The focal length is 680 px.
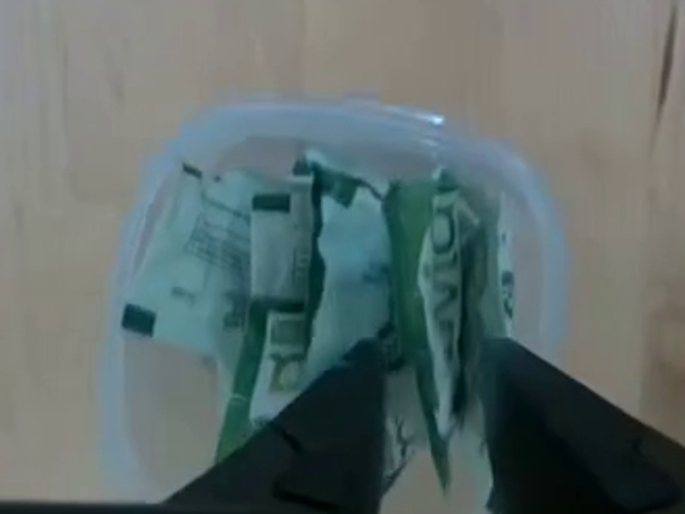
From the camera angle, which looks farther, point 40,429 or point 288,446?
point 40,429

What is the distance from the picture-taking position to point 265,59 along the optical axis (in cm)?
17.1

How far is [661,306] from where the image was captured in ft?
0.595

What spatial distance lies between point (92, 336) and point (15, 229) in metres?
0.033

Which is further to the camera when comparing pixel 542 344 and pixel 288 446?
pixel 542 344

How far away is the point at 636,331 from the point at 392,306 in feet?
0.312

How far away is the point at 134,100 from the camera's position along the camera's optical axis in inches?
6.69

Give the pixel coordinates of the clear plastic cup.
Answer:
[534, 267]

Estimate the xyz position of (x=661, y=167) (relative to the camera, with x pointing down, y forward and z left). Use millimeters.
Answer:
(-24, 179, -85)

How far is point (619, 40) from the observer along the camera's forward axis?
0.176 meters

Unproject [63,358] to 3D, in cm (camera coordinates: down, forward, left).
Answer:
(2.6, 17.3, 7.1)

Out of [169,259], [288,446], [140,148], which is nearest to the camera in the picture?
[288,446]

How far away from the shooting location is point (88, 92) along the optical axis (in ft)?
0.555

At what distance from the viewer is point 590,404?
0.080 metres

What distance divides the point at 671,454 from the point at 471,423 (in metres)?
0.052

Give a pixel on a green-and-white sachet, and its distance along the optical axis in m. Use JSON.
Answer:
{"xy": [434, 296], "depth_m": 0.117}

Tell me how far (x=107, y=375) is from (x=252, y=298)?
71 millimetres

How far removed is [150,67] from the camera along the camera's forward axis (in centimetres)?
17.0

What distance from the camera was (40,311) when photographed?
0.172m
